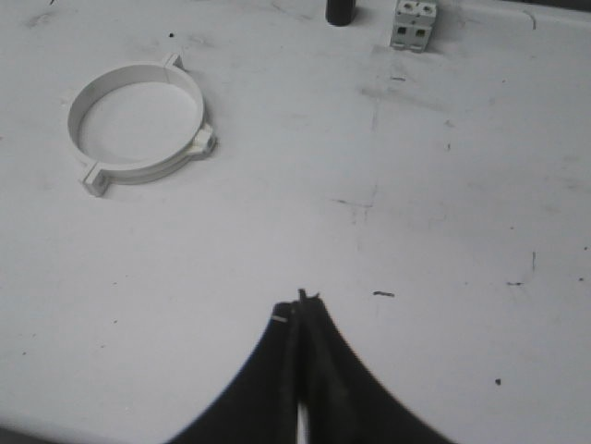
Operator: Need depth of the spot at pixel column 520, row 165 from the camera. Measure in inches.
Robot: Depth: 16 inches.
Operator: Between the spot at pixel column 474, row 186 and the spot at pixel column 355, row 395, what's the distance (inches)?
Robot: It's about 14 inches.
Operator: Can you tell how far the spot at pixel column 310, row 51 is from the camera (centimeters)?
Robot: It's 46 centimeters away.
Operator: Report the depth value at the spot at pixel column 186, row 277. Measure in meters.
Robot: Roughly 0.34 meters from the viewpoint.
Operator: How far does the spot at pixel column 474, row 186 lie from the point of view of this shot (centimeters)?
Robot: Close to 39 centimeters.
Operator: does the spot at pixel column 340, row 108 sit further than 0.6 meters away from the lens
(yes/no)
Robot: No.
